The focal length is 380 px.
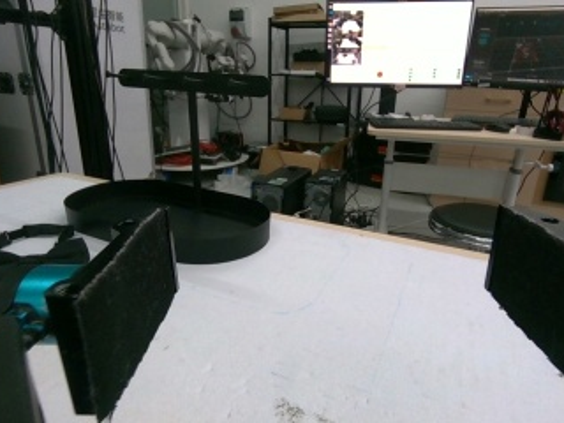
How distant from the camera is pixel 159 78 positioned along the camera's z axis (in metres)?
0.49

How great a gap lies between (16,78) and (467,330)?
2227 millimetres

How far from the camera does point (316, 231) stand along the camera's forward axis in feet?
1.65

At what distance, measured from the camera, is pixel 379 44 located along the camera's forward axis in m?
1.66

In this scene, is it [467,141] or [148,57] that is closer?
[467,141]

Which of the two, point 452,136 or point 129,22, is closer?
point 452,136

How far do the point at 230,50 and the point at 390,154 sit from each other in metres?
2.04

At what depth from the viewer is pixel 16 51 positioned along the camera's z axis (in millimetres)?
1804

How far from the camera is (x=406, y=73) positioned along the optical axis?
1670mm

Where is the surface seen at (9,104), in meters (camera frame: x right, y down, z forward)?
(-1.356, -0.532, 1.925)

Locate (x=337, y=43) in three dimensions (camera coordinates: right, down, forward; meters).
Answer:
(0.247, -0.746, 1.686)

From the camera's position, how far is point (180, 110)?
3066 millimetres

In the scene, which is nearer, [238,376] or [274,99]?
[238,376]

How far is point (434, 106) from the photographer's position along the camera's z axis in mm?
2932

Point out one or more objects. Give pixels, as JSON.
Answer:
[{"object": "bow tie", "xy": [29, 251]}]

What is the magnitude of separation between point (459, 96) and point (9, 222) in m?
2.38

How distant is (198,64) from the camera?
3.00 metres

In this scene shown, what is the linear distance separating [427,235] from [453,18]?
42.64 inches
